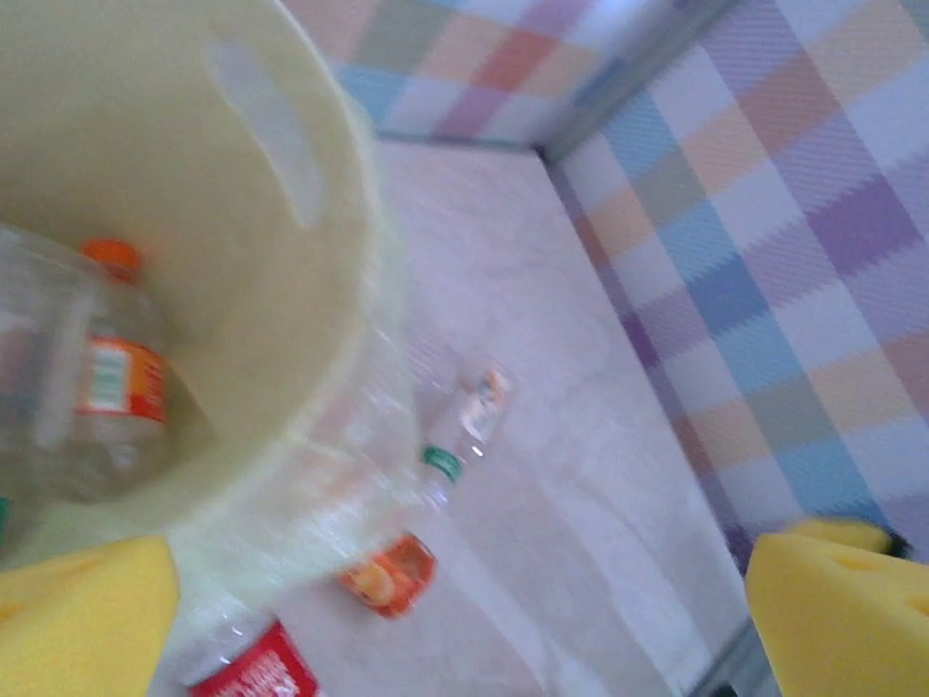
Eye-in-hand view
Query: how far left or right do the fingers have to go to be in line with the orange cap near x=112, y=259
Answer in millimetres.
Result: Probably 199 mm left.
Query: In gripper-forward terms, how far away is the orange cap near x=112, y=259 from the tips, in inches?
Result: I'd say 9.8 in.
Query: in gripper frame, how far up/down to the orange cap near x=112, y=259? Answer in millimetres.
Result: The gripper should go 24 mm down.
